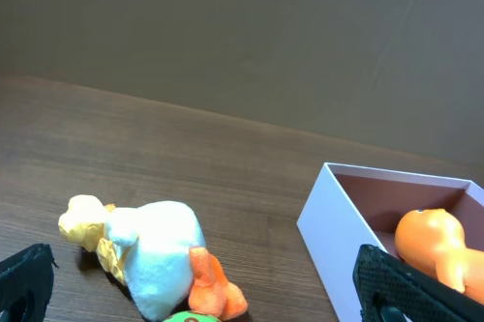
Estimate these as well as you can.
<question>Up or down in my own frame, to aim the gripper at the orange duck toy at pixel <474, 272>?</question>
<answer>down</answer>
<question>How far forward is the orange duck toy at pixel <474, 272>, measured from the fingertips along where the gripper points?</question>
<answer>135 mm</answer>
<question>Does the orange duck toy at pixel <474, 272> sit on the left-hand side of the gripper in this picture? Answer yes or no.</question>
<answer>no</answer>
